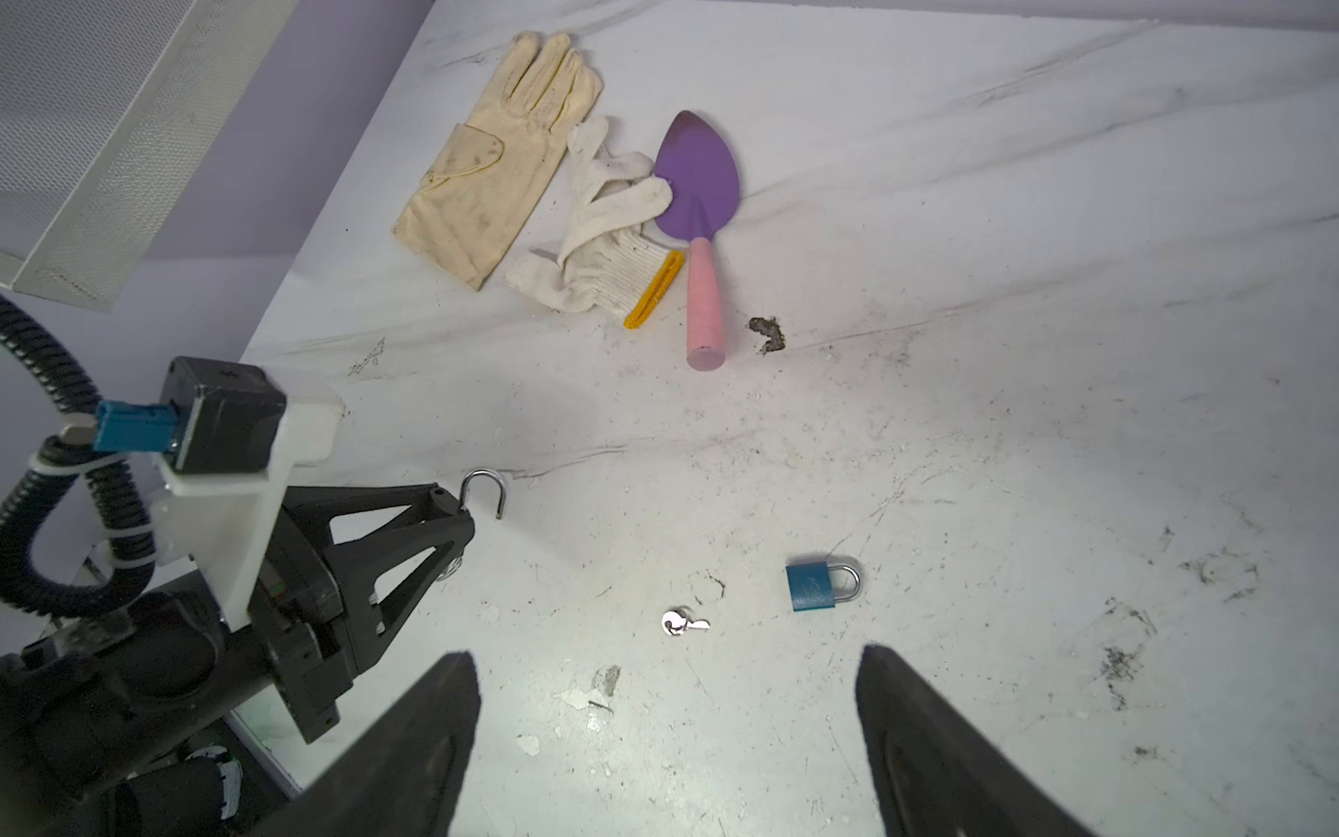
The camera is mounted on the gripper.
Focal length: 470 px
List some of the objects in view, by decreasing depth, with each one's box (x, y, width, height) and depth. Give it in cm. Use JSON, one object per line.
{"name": "beige leather glove", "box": [393, 32, 209, 258], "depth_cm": 45.6}
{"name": "white fabric glove", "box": [504, 118, 168, 201], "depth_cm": 38.5}
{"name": "purple trowel", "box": [654, 110, 87, 261], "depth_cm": 37.7}
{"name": "blue padlock", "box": [787, 561, 74, 51], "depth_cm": 27.9}

